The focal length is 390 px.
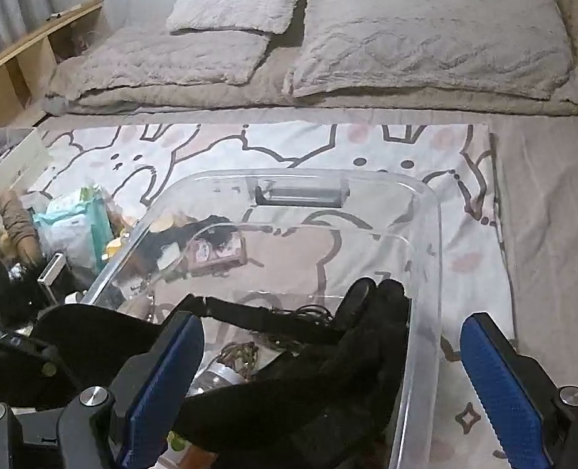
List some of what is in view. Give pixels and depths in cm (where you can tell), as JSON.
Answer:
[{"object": "pillows", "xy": [431, 34], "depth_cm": 73.4}, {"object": "clear plastic container", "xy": [418, 260]}, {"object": "white blanket", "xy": [268, 147], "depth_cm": 77.0}, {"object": "black cloth", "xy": [331, 385]}]

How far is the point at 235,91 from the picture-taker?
928mm

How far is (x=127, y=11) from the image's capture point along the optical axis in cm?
129.3

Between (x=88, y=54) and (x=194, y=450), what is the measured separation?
1.313 metres

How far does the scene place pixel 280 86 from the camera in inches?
35.22

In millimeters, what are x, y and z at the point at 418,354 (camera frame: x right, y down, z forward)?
(74, 71, 208)

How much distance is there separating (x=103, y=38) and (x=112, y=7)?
139 mm

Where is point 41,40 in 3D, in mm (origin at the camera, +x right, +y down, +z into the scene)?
(-937, -683, 1077)

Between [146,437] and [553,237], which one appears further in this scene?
[553,237]

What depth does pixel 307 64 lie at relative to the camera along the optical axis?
85.3 centimetres

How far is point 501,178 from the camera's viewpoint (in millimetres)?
566

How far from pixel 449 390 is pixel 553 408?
0.349 meters

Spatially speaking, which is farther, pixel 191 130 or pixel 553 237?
pixel 191 130

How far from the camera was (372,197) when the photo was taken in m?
0.339

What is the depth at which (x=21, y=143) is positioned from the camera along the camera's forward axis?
822 millimetres

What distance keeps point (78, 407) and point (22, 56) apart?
165.6cm

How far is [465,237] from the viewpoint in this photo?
505 mm
